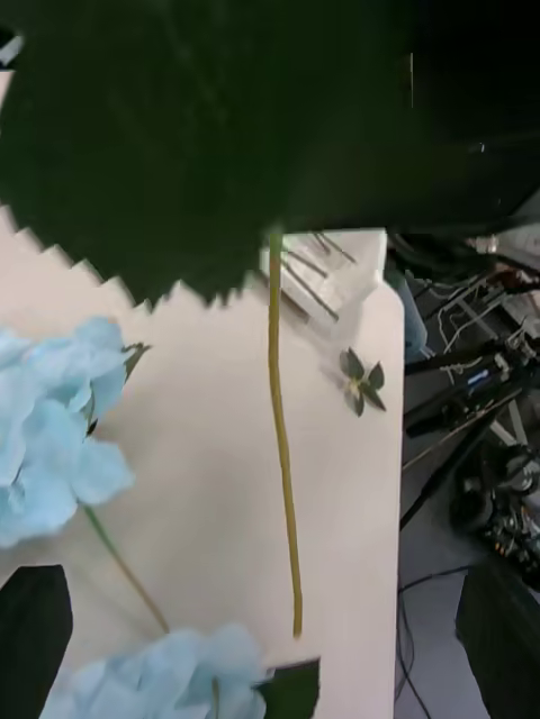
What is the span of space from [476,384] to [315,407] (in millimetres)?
854

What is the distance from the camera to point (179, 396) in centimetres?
43.0

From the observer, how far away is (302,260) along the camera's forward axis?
77.6 cm

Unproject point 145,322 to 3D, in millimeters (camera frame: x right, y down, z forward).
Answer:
(-127, -39, 459)

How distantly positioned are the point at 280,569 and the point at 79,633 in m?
0.176

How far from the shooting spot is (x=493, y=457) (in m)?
2.447

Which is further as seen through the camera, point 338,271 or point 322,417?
point 338,271

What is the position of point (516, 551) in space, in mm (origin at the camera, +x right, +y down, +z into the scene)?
(1307, 1005, 2289)

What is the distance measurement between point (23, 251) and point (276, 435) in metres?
0.311

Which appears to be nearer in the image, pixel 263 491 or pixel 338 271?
pixel 263 491

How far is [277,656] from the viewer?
13.35 inches

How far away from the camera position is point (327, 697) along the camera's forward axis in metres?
0.346

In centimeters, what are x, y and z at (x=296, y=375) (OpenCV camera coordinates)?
(3.8, 2.1, 57.6)

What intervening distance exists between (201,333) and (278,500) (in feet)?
0.666

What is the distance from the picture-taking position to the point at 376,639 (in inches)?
16.11

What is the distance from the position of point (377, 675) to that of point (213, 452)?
246mm

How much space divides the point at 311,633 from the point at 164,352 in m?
0.290

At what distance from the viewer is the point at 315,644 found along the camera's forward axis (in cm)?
36.6

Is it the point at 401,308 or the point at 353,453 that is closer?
the point at 353,453

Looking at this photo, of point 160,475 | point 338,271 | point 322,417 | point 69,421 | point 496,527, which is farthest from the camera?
point 496,527

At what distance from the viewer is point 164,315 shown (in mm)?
485

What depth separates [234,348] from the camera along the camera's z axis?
52.7 cm

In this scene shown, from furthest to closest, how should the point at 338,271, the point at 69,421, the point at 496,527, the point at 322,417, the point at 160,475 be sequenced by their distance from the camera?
the point at 496,527 → the point at 338,271 → the point at 322,417 → the point at 160,475 → the point at 69,421
